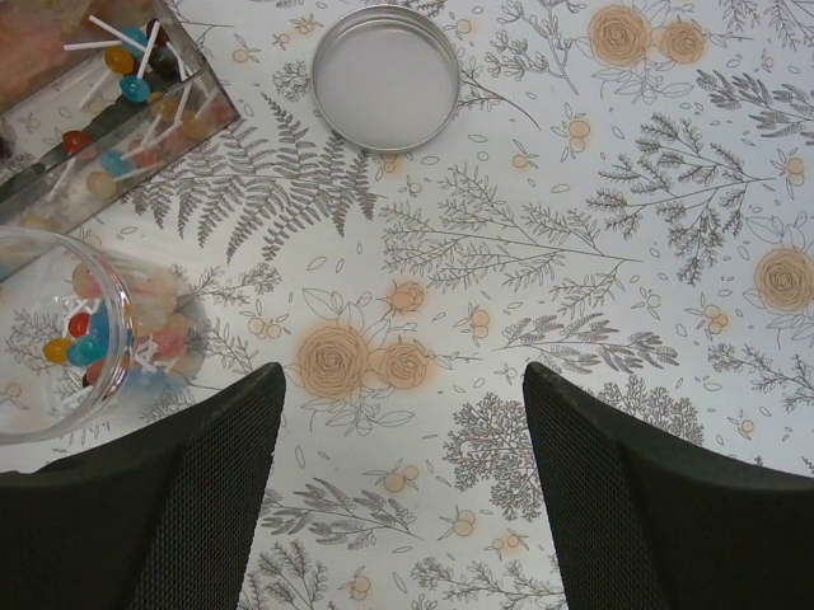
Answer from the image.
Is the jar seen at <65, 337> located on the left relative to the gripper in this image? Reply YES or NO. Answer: YES
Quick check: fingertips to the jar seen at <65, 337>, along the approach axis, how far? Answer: 82mm
